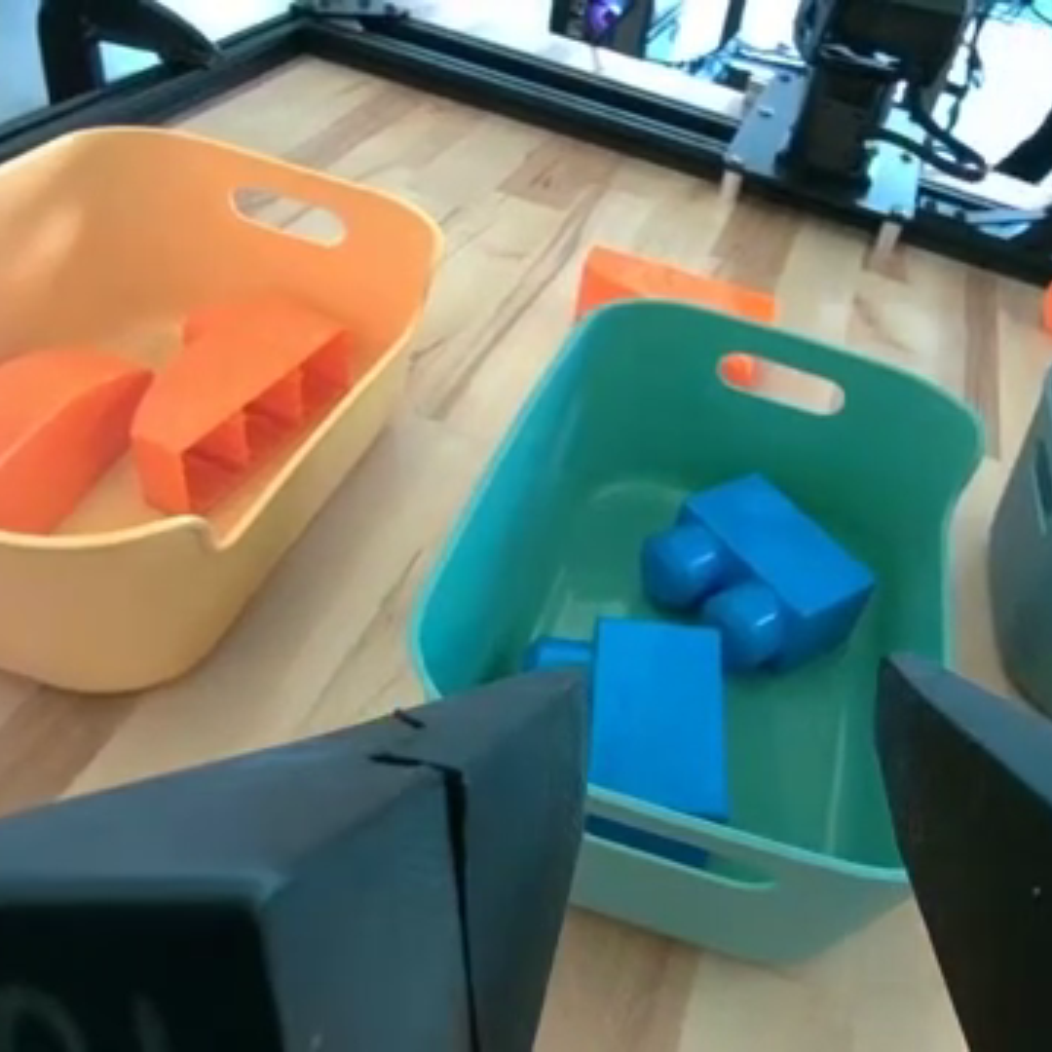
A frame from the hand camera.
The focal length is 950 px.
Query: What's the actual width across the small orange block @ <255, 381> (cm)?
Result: ~5 centimeters.
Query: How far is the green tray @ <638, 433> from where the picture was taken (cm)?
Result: ~37 centimeters.
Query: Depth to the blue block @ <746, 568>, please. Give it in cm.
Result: ~33 centimeters.
